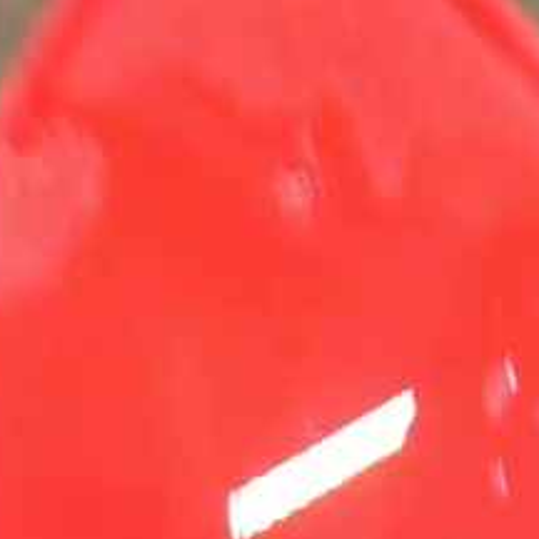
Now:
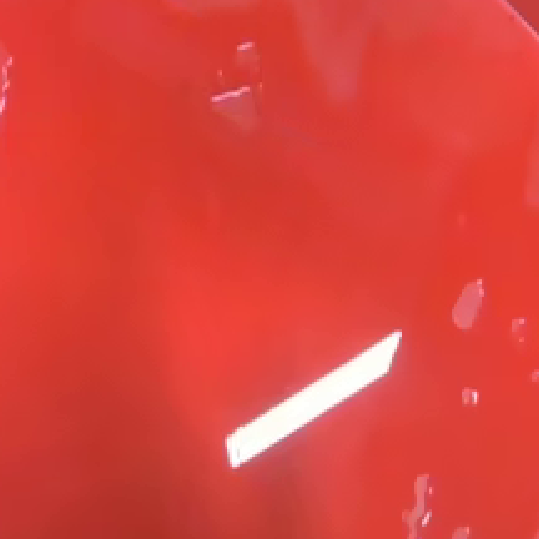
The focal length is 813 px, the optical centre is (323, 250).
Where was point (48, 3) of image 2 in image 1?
[138, 105]
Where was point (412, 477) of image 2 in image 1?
out of view
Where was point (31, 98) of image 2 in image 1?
[117, 189]
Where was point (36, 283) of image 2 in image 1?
[110, 358]
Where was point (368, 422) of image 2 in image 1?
[401, 499]
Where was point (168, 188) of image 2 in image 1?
[232, 273]
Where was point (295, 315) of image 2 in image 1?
[339, 394]
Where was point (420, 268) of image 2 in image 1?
[455, 351]
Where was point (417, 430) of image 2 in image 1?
[447, 508]
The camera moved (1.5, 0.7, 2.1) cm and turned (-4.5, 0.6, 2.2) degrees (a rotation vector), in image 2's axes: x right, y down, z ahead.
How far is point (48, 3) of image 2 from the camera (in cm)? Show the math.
In image 1: (138, 105)
Lens distortion: small
Without the rotation = (138, 105) rotated by (4.5, -0.6, -2.2) degrees = (119, 45)
Parallax in x = 119 − 48 = 71 px
Pixels from centre = 119 − 323 = -204 px
Depth = (focal length × move right − pixels from centre × move ahead) ÷ parallax = (813 × 1.5 − (-204) × 2.1) ÷ 71 = (1219.5 − (-428.4)) ÷ 71 = 1647.9 ÷ 71 = 23.2 cm
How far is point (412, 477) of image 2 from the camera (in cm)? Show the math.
In image 1: out of view, so can't triangulate
Depth by eye ≈ 35.0 cm
